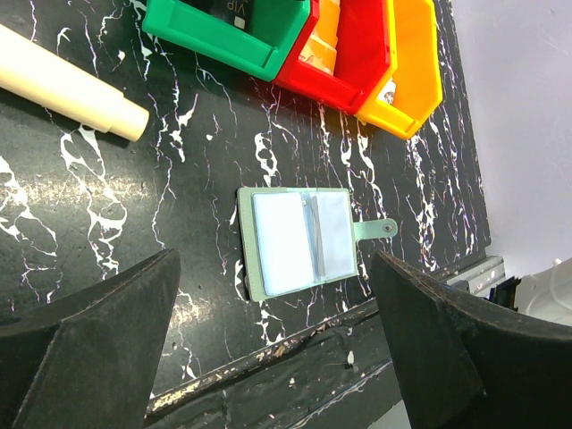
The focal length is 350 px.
Lining my fingers up with the green bin seen at (256, 53) takes a sideways move of 1.8 cm to the left.
